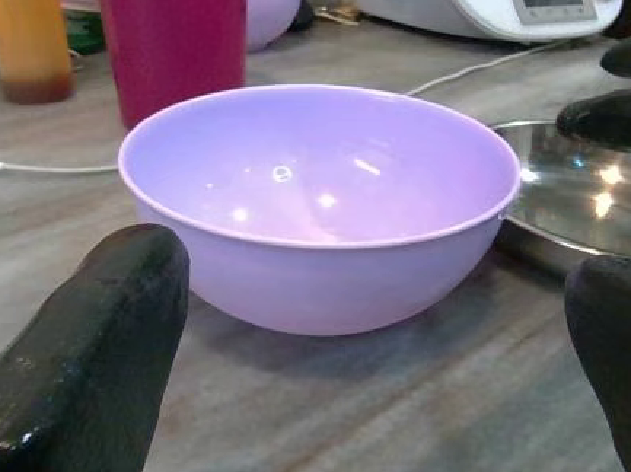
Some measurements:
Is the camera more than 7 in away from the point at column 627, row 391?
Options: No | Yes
No
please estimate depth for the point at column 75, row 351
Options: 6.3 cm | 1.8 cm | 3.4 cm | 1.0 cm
6.3 cm
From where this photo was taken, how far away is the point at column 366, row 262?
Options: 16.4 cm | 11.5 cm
16.4 cm
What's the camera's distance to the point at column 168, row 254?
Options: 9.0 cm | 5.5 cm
9.0 cm
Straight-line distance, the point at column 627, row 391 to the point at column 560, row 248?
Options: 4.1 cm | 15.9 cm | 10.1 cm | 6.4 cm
15.9 cm
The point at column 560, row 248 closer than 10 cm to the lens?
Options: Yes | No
No
